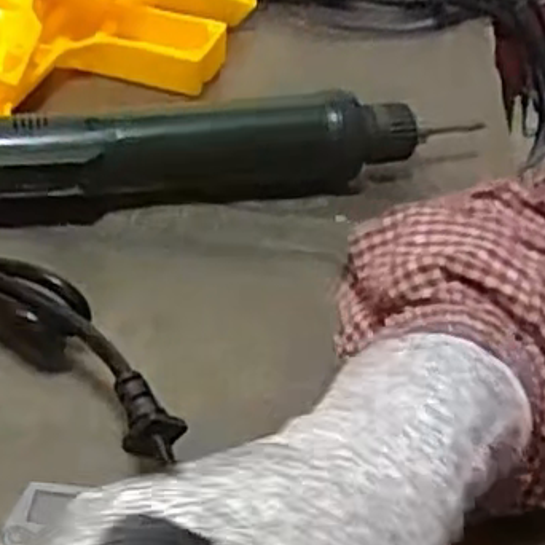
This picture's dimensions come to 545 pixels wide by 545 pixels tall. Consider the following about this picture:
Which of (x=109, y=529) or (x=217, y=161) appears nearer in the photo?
(x=109, y=529)

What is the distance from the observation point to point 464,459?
24.6 cm

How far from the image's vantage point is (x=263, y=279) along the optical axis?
42.0 centimetres

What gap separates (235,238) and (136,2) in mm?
178

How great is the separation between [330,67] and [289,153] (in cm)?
17.1

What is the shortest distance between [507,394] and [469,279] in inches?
1.50

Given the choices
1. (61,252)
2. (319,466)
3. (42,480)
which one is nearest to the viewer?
(319,466)

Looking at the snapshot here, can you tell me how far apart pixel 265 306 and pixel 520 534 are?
13.3 centimetres

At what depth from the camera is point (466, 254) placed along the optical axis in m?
0.291

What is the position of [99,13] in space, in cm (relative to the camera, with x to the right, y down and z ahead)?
(-9.9, -14.8, 56.1)

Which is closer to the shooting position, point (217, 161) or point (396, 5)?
point (217, 161)

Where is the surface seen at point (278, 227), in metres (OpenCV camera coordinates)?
(0.002, -0.020, 0.450)

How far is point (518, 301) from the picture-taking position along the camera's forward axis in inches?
11.24

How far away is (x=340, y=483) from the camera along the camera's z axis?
0.215 meters

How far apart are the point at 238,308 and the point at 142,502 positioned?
0.211m

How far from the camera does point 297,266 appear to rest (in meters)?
0.426

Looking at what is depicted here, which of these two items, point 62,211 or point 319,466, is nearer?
point 319,466

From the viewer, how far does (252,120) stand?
17.67 inches

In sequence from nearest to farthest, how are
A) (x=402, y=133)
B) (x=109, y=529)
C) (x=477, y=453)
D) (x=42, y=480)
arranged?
(x=109, y=529), (x=477, y=453), (x=42, y=480), (x=402, y=133)

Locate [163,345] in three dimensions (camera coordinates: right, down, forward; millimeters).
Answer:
(-42, 28, 384)

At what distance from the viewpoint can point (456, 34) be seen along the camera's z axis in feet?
2.056

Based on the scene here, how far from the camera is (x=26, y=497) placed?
32.1cm

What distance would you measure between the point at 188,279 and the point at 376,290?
125mm
